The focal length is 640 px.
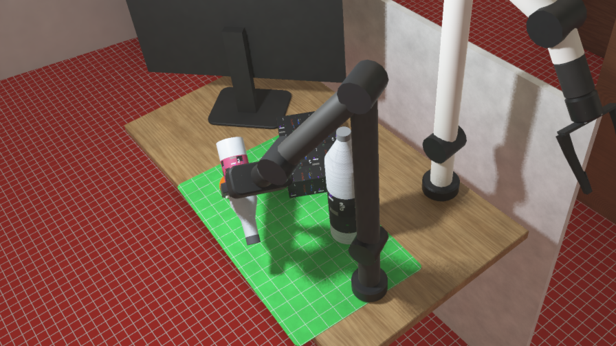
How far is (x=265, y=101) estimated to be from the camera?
187.8cm

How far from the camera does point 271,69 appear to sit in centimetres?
175.2

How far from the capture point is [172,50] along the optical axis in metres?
1.773

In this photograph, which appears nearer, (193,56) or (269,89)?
(193,56)

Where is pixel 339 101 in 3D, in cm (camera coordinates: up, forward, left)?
(11.3, 101.5, -5.0)

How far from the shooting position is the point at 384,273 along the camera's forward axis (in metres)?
1.380

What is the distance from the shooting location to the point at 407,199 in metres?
1.574

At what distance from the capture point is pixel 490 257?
1.432 m

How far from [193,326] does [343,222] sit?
1229 mm

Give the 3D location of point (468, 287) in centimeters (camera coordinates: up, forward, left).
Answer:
(-37.7, 209.8, -52.6)

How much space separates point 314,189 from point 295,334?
399 mm

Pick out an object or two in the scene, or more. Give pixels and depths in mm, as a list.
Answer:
- monitor (244, 49): 1687 mm
- bottle (243, 206): 1360 mm

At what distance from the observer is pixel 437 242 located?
1472mm

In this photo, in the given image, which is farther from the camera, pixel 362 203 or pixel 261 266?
pixel 261 266

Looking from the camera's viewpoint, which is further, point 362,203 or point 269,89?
point 269,89

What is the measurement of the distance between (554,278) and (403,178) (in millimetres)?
1164

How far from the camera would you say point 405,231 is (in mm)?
1504

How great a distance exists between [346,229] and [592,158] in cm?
152.6
